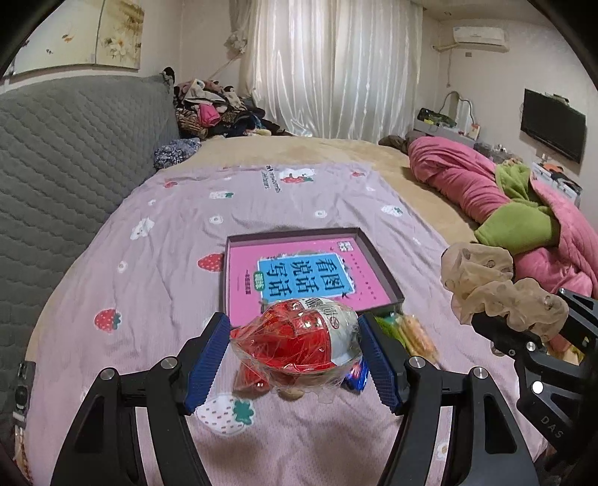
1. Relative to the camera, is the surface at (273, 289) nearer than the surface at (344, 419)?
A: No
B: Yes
A
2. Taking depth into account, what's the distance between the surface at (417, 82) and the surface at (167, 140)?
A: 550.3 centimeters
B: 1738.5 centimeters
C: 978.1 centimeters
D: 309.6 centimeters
D
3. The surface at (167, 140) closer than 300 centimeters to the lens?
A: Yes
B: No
A
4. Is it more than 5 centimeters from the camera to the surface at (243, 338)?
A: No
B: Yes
B
